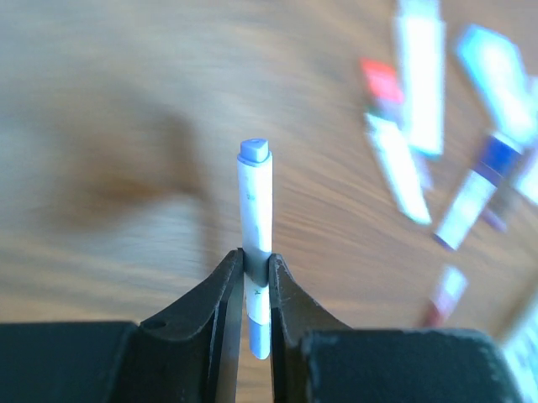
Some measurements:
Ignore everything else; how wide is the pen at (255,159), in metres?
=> That'd be about 0.012 metres.
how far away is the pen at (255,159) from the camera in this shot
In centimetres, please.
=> Close to 11.5 centimetres.
